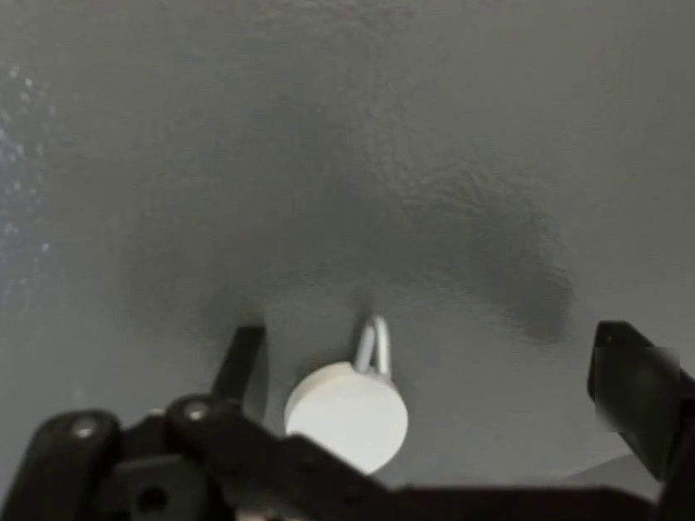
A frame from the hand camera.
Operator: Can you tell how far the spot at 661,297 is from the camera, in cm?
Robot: about 17.7 cm
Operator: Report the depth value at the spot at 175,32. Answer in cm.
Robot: about 12.7 cm
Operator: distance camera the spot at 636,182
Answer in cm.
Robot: about 16.3 cm
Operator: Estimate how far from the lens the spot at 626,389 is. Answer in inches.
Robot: about 5.8 in
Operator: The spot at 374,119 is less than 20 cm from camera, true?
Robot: yep
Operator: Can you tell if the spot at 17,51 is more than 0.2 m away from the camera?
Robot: nope
